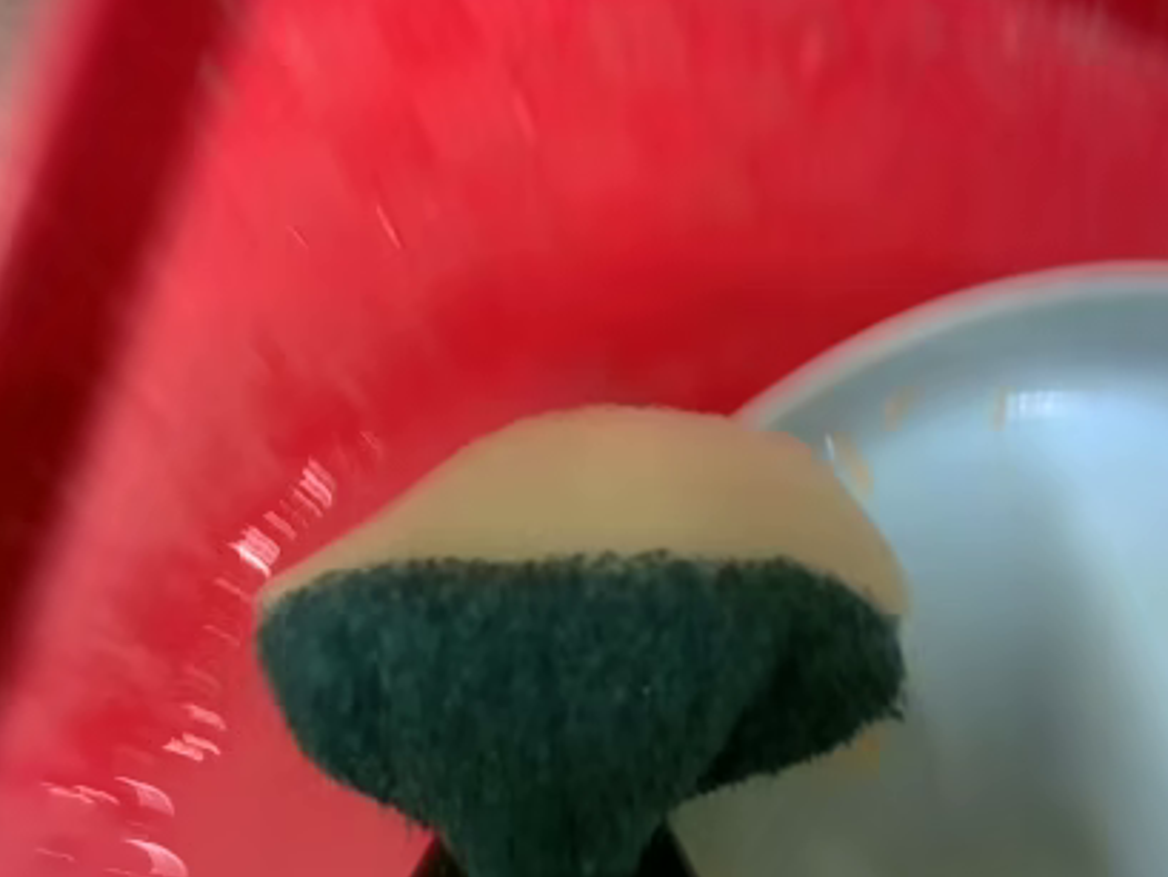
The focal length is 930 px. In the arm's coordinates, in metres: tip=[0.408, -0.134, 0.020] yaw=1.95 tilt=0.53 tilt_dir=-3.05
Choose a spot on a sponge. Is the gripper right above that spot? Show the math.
Sponge: pixel (589, 641)
Going straight down, the gripper lands at: (552, 819)
Gap right in the picture ≈ -0.003 m
Gap up in the picture ≈ 0.022 m
Picture right, in the arm's axes = (cos(yaw), sin(yaw)) = (cos(1.95), sin(1.95)) = (-0.370, 0.929)
Picture up, in the arm's axes = (-sin(yaw), cos(yaw)) = (-0.929, -0.370)
Move = gap right · picture right + gap up · picture up = -0.003 · (-0.370, 0.929) + 0.022 · (-0.929, -0.370) = (-0.019, -0.011) m
Goal = tip + move = (0.408, -0.134) + (-0.019, -0.011) = (0.389, -0.145) m
Length of the move = √((-0.019)² + (-0.011)²) = 0.022 m
Lined up (within 0.02 m)? 0.022 ≥ 0.02, so no
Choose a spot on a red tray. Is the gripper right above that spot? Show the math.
Red tray: pixel (398, 207)
Going straight down, the gripper lands at: (552, 819)
Gap right in the picture ≈ -0.017 m
Gap up in the picture ≈ 0.070 m
Picture right, in the arm's axes = (cos(yaw), sin(yaw)) = (cos(1.95), sin(1.95)) = (-0.370, 0.929)
Picture up, in the arm's axes = (-sin(yaw), cos(yaw)) = (-0.929, -0.370)
Move = gap right · picture right + gap up · picture up = -0.017 · (-0.370, 0.929) + 0.070 · (-0.929, -0.370) = (-0.059, -0.042) m
Goal = tip + move = (0.408, -0.134) + (-0.059, -0.042) = (0.349, -0.176) m
Length of the move = √((-0.059)² + (-0.042)²) = 0.072 m
Lined up (within 0.02 m)? 0.072 ≥ 0.02, so no
